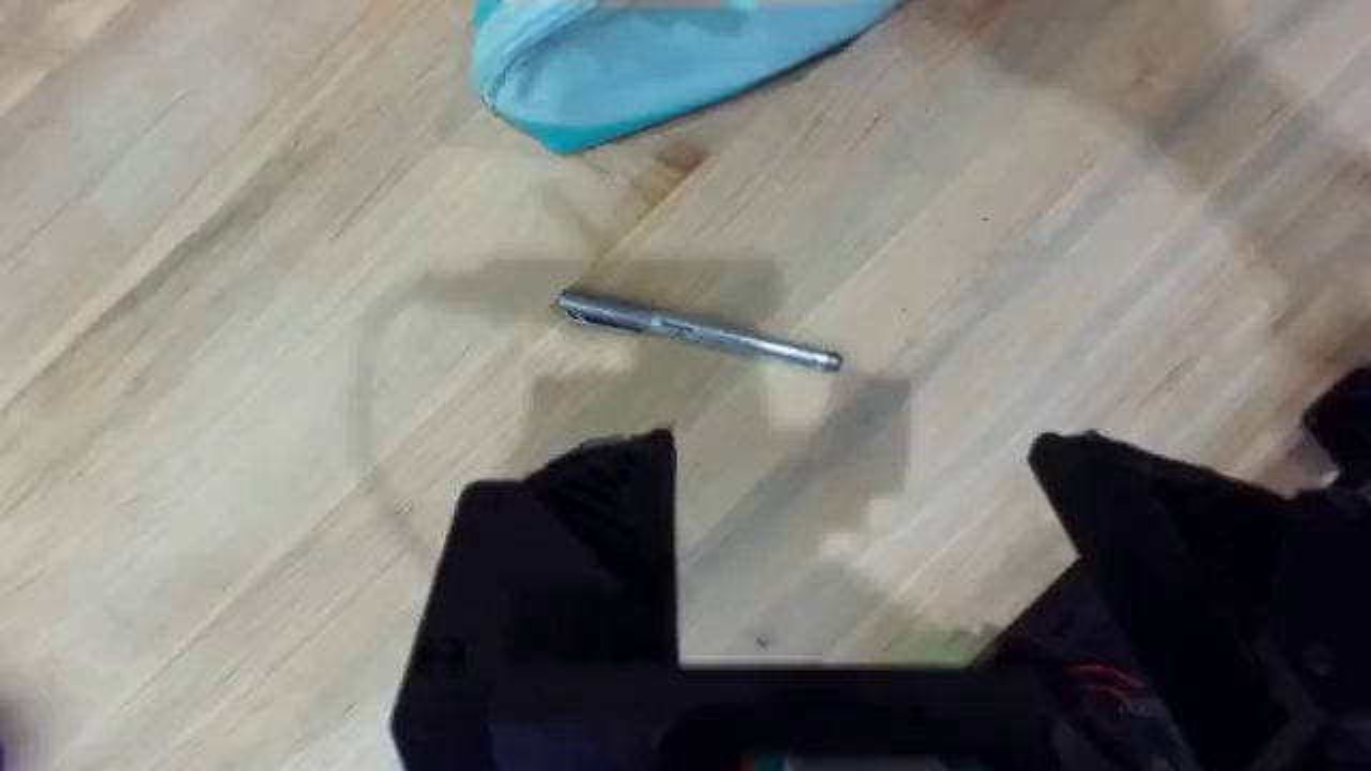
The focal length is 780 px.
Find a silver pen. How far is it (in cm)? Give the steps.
Pixel: (603, 311)
Edges: (557, 302), (841, 359)
Span in the image = sqrt((841 - 557)**2 + (359 - 302)**2) = 290 px
True span ~ 14.2 cm
Depth = focal length * true span / span in the image = 780 * 14.2 / 290 = 38.2 cm
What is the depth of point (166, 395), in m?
0.368
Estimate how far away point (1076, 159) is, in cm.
40.0
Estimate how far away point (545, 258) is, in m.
0.379
